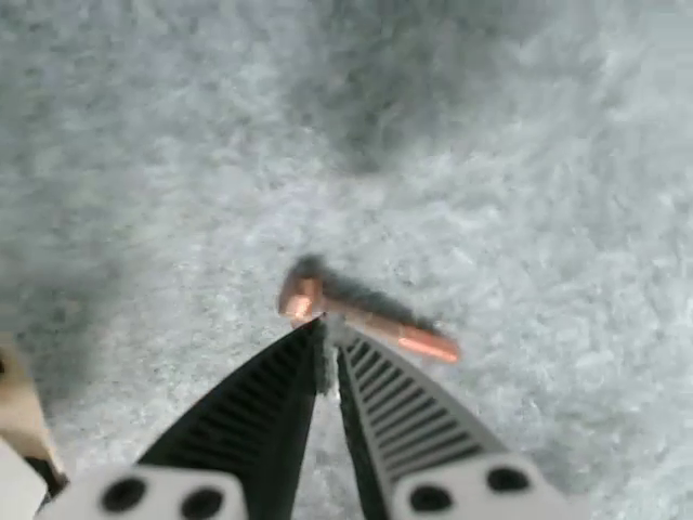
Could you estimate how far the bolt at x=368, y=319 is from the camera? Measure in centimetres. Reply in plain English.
From where the picture was taken, the bolt at x=368, y=319 is about 17.7 centimetres away.

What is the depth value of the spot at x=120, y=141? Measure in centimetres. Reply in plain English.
The picture puts the spot at x=120, y=141 at a depth of 14.4 centimetres.

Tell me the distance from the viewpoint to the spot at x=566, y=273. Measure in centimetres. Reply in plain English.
Along the camera's viewing axis, the spot at x=566, y=273 is 18.9 centimetres out.

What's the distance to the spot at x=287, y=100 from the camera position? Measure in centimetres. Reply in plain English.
In this image, the depth of the spot at x=287, y=100 is roughly 14.8 centimetres.

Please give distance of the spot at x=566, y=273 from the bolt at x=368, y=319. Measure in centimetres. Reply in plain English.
The distance from the spot at x=566, y=273 to the bolt at x=368, y=319 is 8.0 centimetres.

